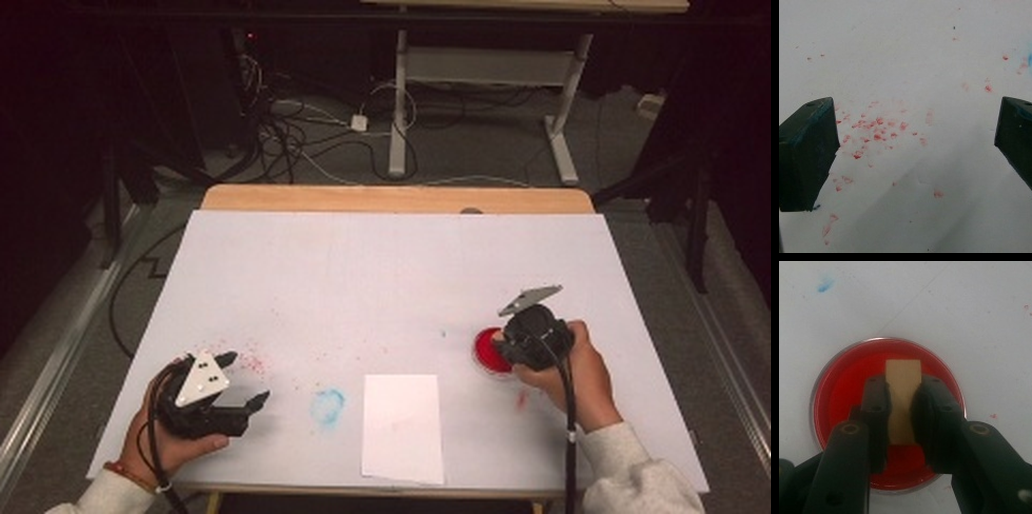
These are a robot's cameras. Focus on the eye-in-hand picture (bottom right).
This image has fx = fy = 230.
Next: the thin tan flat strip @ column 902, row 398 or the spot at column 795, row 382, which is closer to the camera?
The thin tan flat strip @ column 902, row 398.

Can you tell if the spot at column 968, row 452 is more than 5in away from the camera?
No.

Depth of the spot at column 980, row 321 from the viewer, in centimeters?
15.6cm.

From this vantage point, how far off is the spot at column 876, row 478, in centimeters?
10.3cm.

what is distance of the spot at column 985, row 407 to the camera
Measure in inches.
5.6in.

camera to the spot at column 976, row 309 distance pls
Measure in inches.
6.2in.

